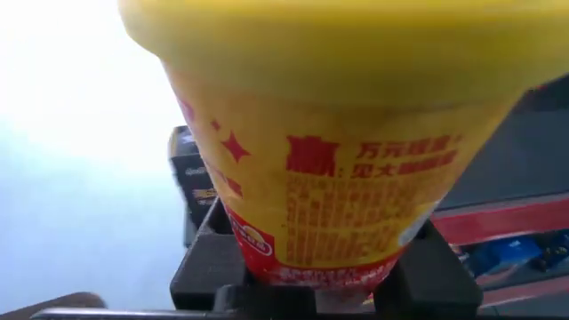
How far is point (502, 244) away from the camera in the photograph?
14.75 inches

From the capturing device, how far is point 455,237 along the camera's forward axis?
0.346 m

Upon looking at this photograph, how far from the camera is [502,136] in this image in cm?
43.8

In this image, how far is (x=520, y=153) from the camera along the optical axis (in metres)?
0.413

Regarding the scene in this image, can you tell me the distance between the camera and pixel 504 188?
35.7 cm

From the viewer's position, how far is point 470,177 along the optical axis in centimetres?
36.7

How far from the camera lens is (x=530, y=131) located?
17.95 inches

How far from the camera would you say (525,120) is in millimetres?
476
